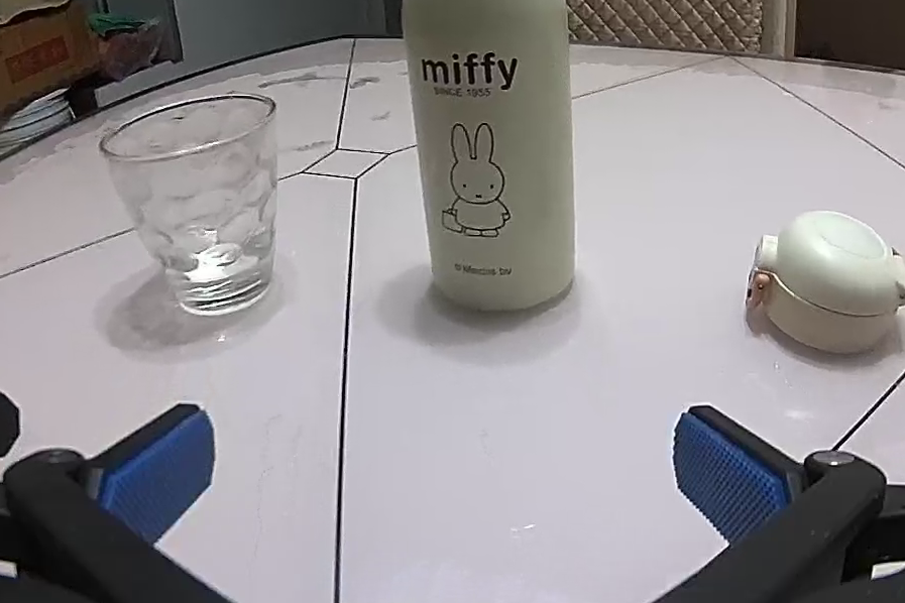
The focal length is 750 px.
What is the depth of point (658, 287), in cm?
33.8
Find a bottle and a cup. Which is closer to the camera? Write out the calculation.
Bottle: at (486, 10), depth ≈ 26.6 cm
Cup: at (195, 169), depth ≈ 30.1 cm
Depths: 26.6 < 30.1
Closer: bottle
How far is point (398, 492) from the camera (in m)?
0.240
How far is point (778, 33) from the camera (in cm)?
135.9
